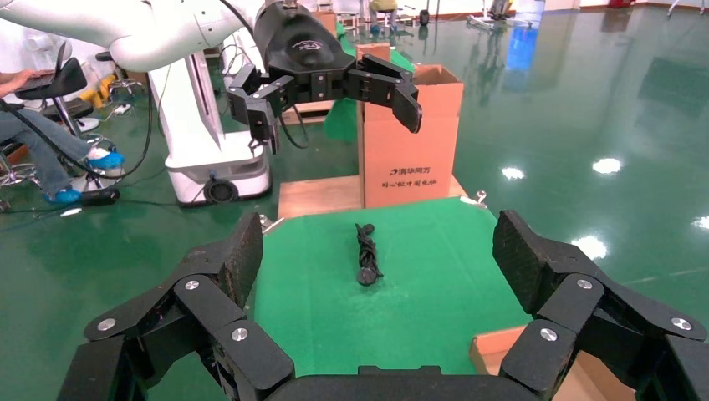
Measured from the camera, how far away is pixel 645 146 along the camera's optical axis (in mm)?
2449

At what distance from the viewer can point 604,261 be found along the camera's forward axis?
5.323ft

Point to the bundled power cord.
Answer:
(366, 254)

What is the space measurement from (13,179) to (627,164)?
13.557 ft

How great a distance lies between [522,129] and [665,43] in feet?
11.091

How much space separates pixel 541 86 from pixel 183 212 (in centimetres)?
328.5

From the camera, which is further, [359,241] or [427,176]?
[427,176]

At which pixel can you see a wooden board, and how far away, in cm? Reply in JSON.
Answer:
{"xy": [321, 198], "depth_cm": 216.5}

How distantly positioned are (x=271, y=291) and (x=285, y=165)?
1897mm

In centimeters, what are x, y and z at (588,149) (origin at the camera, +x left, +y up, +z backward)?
(-155.9, 36.8, -243.8)

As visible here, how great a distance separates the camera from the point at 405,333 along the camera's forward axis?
0.659 m

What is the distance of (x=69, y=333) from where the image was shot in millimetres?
1523

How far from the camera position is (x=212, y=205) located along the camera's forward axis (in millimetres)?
2266

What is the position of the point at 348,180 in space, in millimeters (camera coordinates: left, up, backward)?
(54, 155, -2316)

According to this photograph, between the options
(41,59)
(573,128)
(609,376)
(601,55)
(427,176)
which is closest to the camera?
(609,376)

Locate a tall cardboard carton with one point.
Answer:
(410,138)

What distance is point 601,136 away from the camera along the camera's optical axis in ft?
8.496

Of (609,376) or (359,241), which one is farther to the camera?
(359,241)

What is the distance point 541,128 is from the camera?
2724 mm

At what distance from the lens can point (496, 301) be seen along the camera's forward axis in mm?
713
